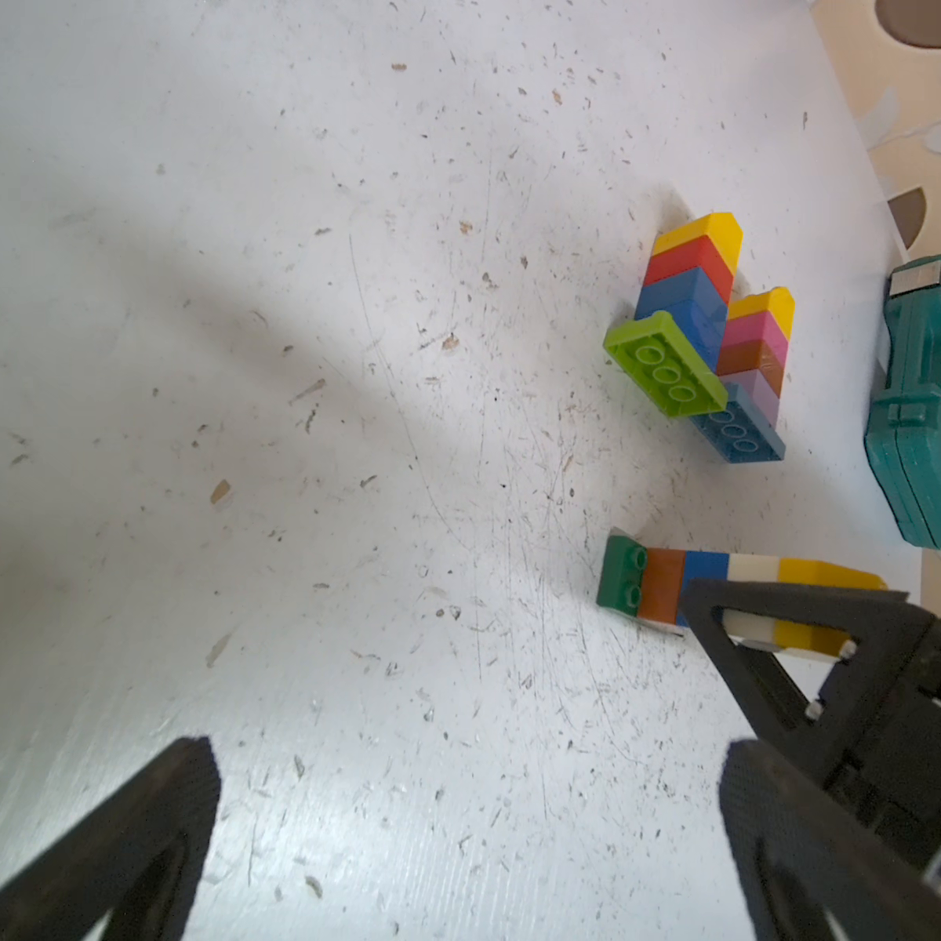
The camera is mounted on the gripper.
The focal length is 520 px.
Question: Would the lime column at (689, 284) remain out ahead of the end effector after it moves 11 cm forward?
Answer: Yes

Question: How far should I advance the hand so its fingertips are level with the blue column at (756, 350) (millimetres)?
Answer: The blue column at (756, 350) is 226 mm ahead.

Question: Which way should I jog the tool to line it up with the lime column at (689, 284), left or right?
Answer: From what I can see, right.

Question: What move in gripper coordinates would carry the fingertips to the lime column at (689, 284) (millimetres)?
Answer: The gripper should go 106 mm right, 49 mm up and 200 mm forward.

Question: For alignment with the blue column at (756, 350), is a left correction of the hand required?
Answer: No

